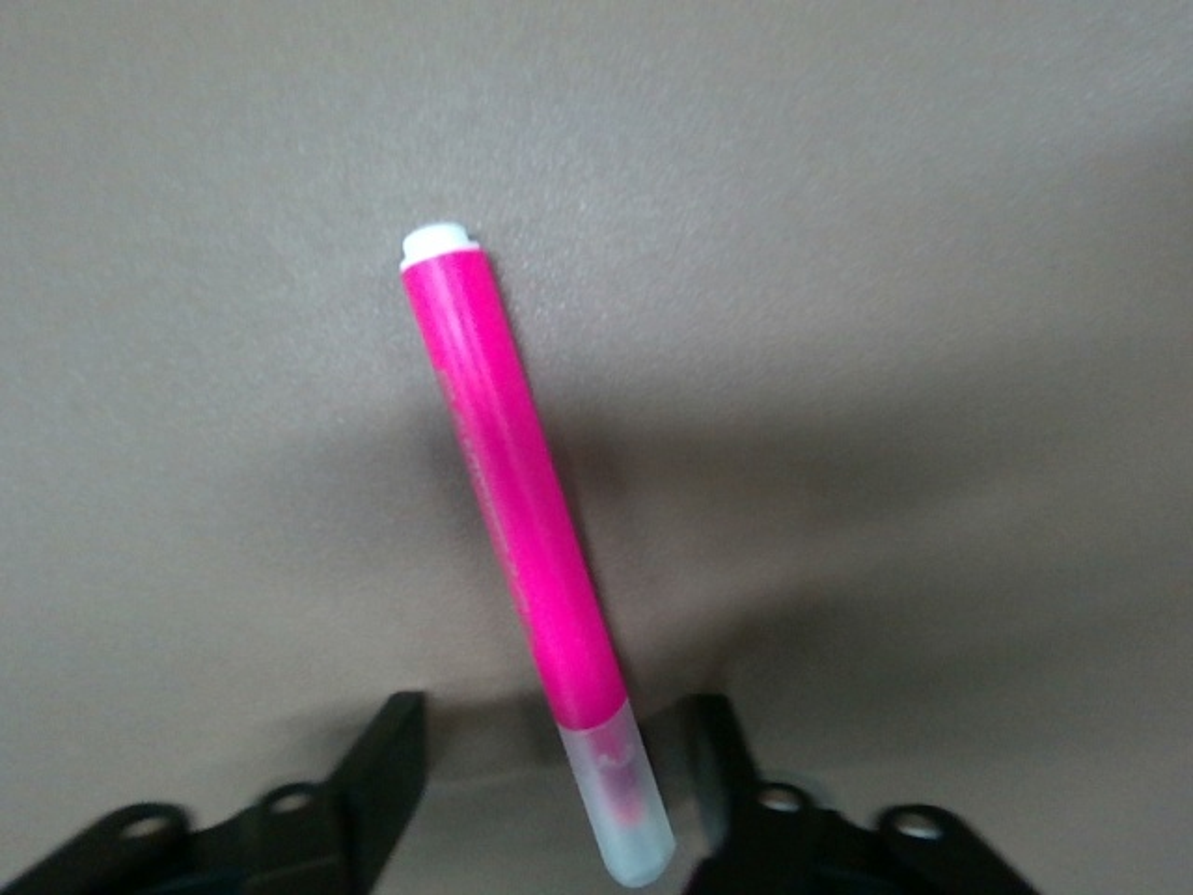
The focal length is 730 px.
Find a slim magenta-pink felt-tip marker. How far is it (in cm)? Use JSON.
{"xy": [450, 280], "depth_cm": 12.4}
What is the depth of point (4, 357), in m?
0.135
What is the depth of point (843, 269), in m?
0.131
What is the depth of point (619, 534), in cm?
14.2
